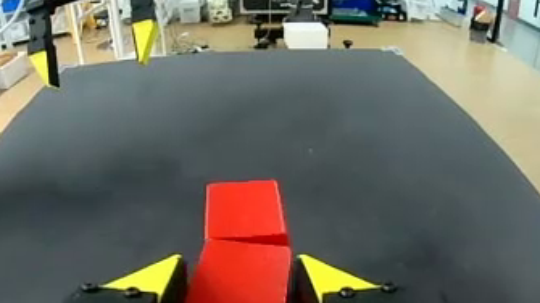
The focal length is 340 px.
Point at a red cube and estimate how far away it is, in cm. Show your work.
Location: (244, 211)
Edges: (205, 213), (282, 213)
Apparent size = 282 - 205 = 77 px
Real size ≈ 2.9 cm
Distance from the camera = focal length * real size / apparent size = 340 * 2.9 / 77 = 12.8 cm
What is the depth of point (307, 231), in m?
0.27
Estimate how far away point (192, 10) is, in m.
3.75
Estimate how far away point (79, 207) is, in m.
0.29
